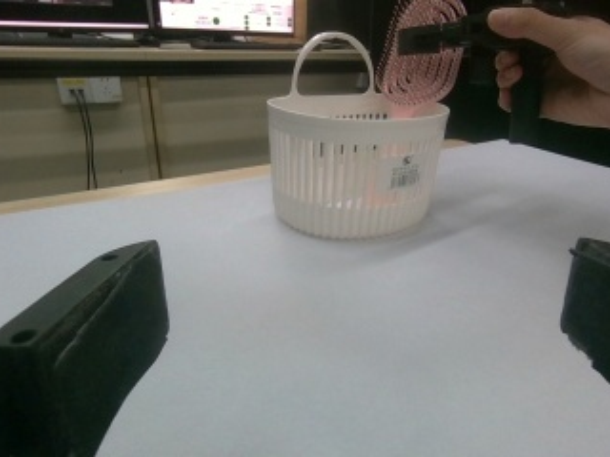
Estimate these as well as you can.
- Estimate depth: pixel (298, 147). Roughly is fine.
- 12 inches
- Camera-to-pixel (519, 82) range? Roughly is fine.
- 13 inches
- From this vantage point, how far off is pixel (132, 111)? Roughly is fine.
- 54 inches
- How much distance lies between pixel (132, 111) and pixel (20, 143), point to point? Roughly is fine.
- 13 inches
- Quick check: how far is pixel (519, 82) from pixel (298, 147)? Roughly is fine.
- 8 inches
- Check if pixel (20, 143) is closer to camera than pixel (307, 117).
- No
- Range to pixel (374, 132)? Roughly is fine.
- 12 inches
